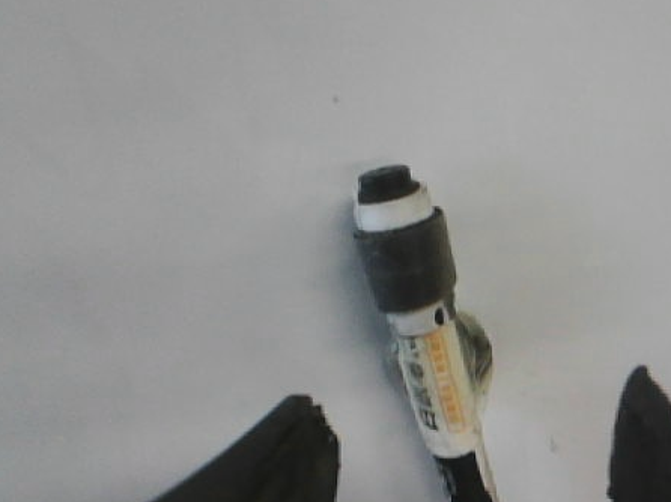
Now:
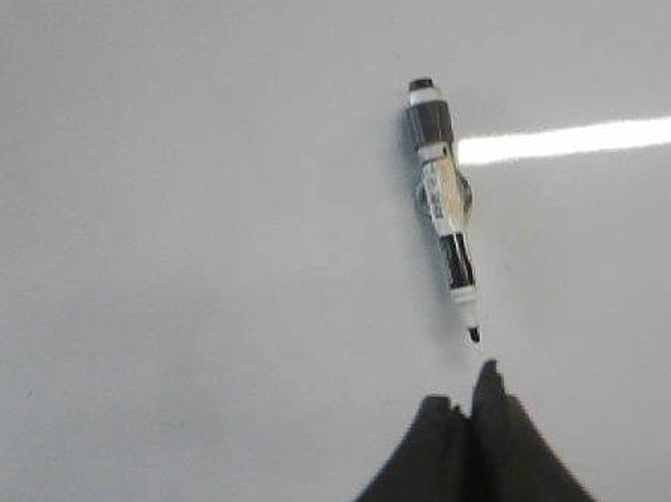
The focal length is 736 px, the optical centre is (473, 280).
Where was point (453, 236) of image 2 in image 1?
[459, 459]
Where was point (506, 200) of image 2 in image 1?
[552, 349]
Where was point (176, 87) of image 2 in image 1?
out of view
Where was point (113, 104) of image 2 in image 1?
out of view
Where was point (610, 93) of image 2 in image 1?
out of view
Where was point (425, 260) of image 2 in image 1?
[406, 447]
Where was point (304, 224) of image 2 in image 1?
[185, 403]
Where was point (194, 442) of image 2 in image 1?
out of view
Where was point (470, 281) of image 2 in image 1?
out of view
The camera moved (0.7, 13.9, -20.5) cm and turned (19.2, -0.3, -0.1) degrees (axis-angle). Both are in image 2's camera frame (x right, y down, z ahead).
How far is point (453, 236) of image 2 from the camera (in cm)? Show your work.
Match in image 1: (459, 459)
Lens distortion: small
Without the rotation = (459, 459) rotated by (-19.2, 0.3, 0.1) degrees = (460, 756)
Shift in y = 756 - 236 = 520 px
Pixels from centre = 756 - 280 = 476 px
Depth = (focal length * move down - pixels from centre * move ahead) / shift = (736 * 13.9 - 476 * (-20.5)) / 520 = (10230.4 - (-9758)) / 520 = 19988.4 / 520 = 38.4 cm
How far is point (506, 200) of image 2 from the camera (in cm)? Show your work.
Match in image 1: (552, 349)
Lens distortion: small
Without the rotation = (552, 349) rotated by (-19.2, 0.3, 0.1) degrees = (563, 617)
Shift in y = 617 - 200 = 417 px
Pixels from centre = 617 - 280 = 337 px
Depth = (focal length * move down - pixels from centre * move ahead) / shift = (736 * 13.9 - 337 * (-20.5)) / 417 = (10230.4 - (-6908.5)) / 417 = 17138.9 / 417 = 41.1 cm
